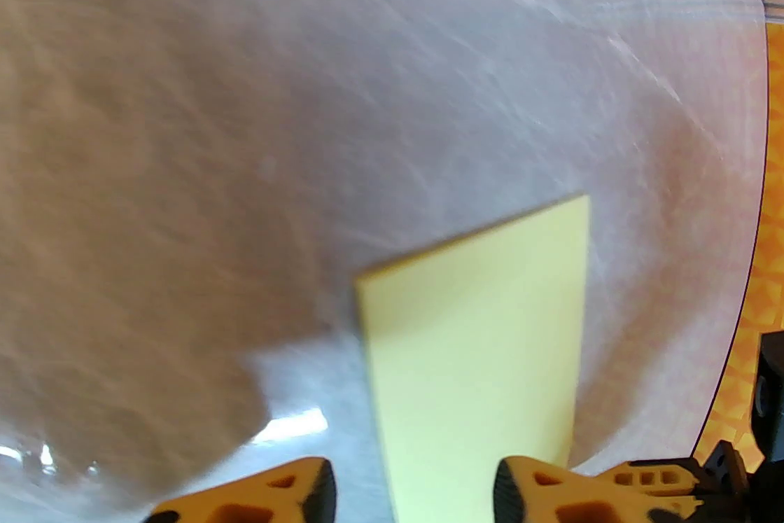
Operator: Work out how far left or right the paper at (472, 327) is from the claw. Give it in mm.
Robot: 28 mm right
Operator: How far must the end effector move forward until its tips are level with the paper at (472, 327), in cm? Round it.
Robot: 5 cm
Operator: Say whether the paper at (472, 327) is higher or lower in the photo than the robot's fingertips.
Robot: higher
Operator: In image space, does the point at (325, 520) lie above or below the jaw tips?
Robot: below
